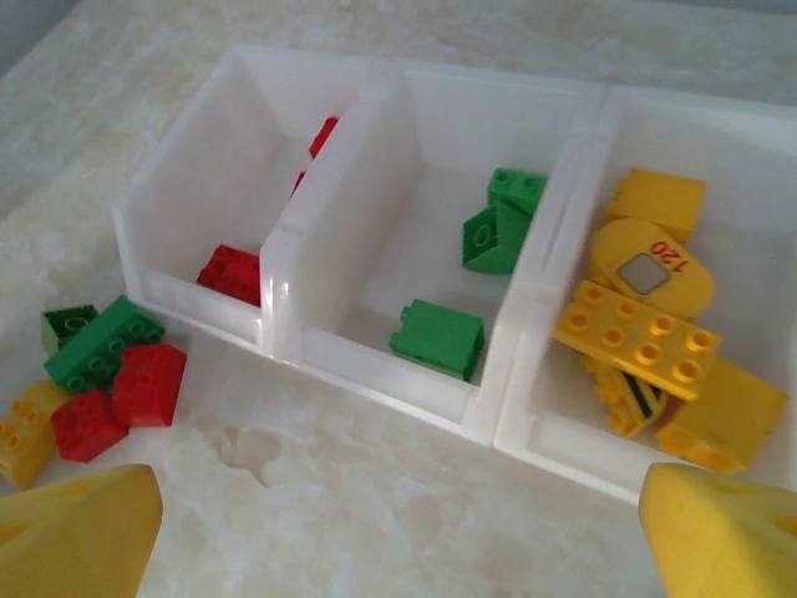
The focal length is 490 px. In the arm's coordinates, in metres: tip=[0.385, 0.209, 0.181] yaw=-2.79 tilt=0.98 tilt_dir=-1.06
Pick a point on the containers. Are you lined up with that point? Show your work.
Containers: at (334, 237)
Spot straight below the gripper: (478, 543)
Gap right in the image ≈ -0.059 m
Gap up in the image ≈ 0.145 m
Image right, in the arm's axes = (cos(yaw), sin(yaw)) = (cos(-2.79), sin(-2.79)) = (-0.939, -0.344)
Image up, in the arm's axes = (-sin(yaw), cos(yaw)) = (0.344, -0.939)
Move = gap right * image right + gap up * image up = -0.059 * (-0.939, -0.344) + 0.145 * (0.344, -0.939) = (0.105, -0.116) m
New position = tip + move = (0.385, 0.209) + (0.105, -0.116) = (0.490, 0.093) m
Distance to move = sqrt(0.105^2 + (-0.116)^2) = 0.156 m
Lined up (within 0.02 m)? 0.156 >= 0.02, so no
